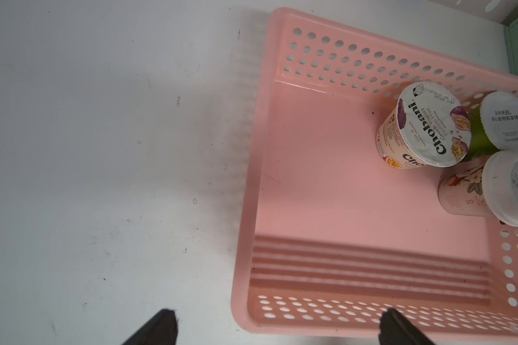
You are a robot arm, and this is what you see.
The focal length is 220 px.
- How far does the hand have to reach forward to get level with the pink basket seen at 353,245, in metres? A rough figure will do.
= 0.14
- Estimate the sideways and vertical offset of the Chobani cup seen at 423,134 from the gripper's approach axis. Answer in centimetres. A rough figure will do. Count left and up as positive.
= -15, 3
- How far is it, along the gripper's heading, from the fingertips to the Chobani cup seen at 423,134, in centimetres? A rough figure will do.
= 17
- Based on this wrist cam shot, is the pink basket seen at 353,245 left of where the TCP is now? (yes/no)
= no
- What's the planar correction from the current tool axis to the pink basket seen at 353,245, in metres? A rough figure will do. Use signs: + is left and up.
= -0.09, -0.08
